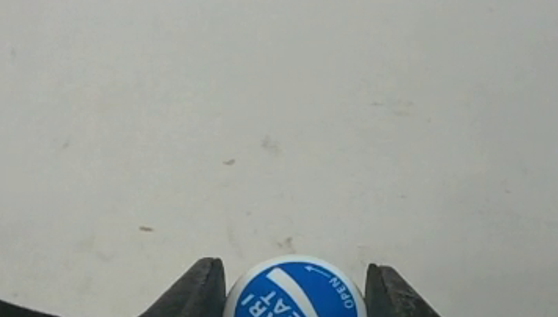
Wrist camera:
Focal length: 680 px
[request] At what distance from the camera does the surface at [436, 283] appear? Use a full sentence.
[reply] The estimated depth of the surface at [436, 283] from the camera is 53 cm.
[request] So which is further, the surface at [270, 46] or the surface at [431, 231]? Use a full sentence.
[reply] When the surface at [270, 46] and the surface at [431, 231] are compared by camera distance, the farther is the surface at [270, 46].
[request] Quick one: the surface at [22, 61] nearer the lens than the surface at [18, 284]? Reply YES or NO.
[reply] NO.
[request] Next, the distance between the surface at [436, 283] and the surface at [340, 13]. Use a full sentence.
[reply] The vector from the surface at [436, 283] to the surface at [340, 13] has a length of 28 cm.
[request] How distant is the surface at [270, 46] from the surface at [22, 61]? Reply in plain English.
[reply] Straight-line distance, the surface at [22, 61] to the surface at [270, 46]: 25 cm.
